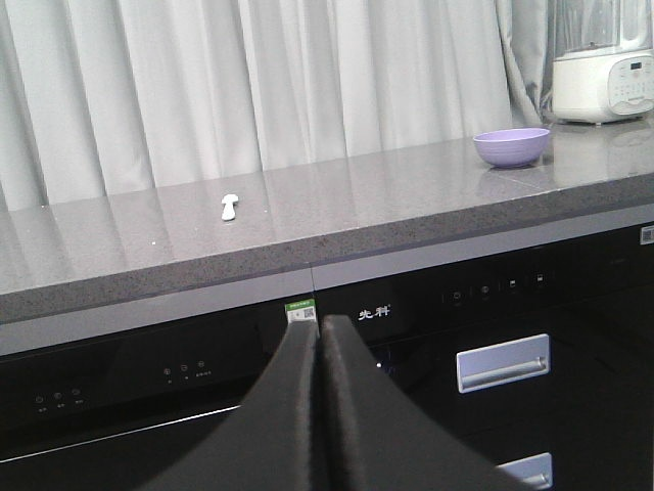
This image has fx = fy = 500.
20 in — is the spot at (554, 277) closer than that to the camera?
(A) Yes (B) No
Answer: B
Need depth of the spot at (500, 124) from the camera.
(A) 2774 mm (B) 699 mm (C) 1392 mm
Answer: C
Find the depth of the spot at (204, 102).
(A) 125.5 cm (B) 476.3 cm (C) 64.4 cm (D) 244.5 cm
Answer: A
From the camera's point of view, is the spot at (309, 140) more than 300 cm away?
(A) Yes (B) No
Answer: B
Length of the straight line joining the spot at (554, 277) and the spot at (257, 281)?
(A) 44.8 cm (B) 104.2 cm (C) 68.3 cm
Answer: A
